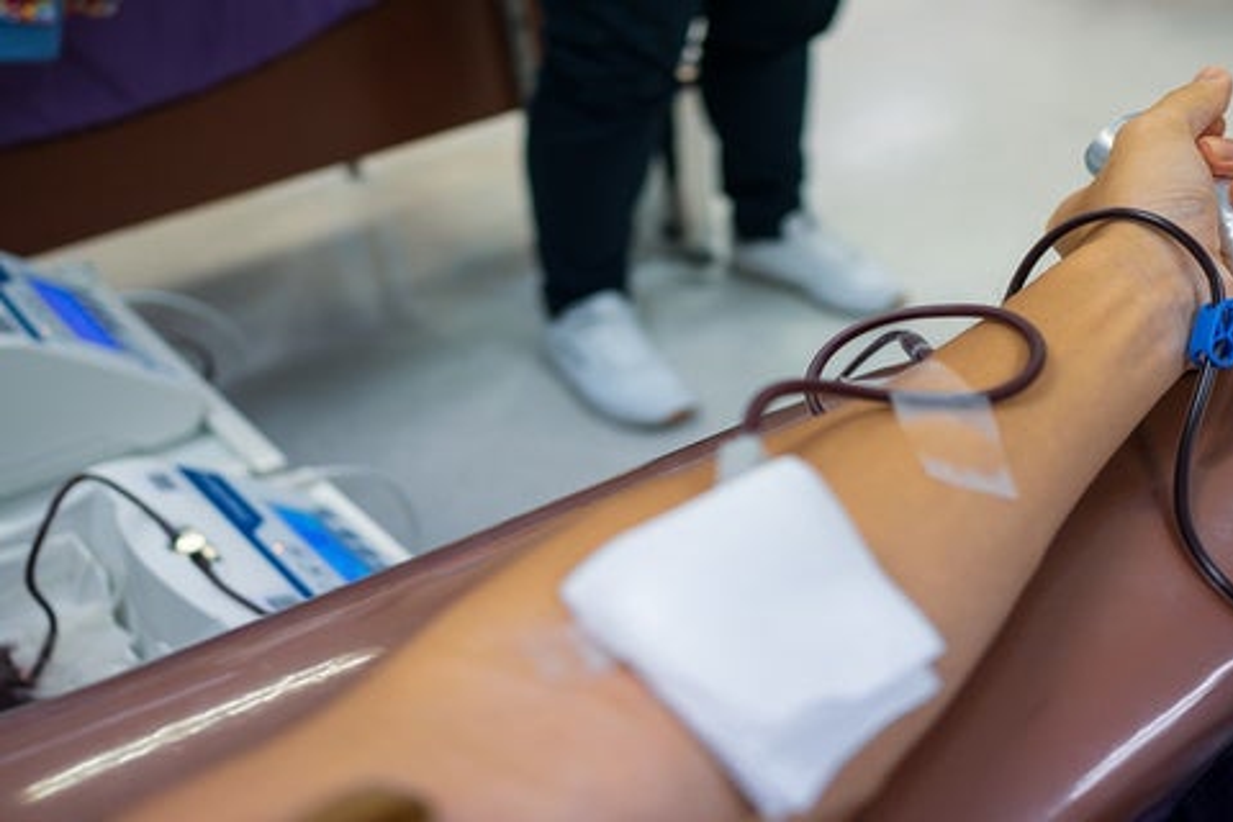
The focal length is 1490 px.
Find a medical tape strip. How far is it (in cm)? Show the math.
Position in the image: (951, 430)
Edge pixels: (905, 371), (1003, 497)
Span in pixels = sqrt((1003 - 905)^2 + (497 - 371)^2) = 160 px
Physical span: about 6.1 cm
Depth = focal length * physical span / span in pixels = 1490 * 6.1 / 160 = 56.8 cm
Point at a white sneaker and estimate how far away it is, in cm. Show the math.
Position in the image: (818, 268)
Edge pixels: (741, 242), (900, 299)
Span in pixels = sqrt((900 - 741)^2 + (299 - 242)^2) = 169 px
Physical span: about 18.9 cm
Depth = focal length * physical span / span in pixels = 1490 * 18.9 / 169 = 166.6 cm
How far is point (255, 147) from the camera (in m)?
1.415
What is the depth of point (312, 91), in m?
1.420
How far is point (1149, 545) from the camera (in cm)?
62.3
